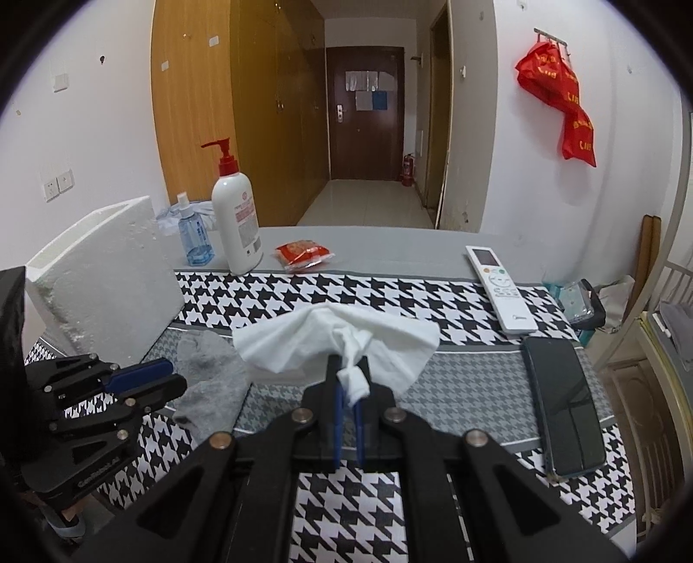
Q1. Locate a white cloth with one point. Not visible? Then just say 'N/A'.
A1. <338, 338>

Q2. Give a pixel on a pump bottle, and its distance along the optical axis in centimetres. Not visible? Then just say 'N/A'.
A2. <236, 225>, 33 cm

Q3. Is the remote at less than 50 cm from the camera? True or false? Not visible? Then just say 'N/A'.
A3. True

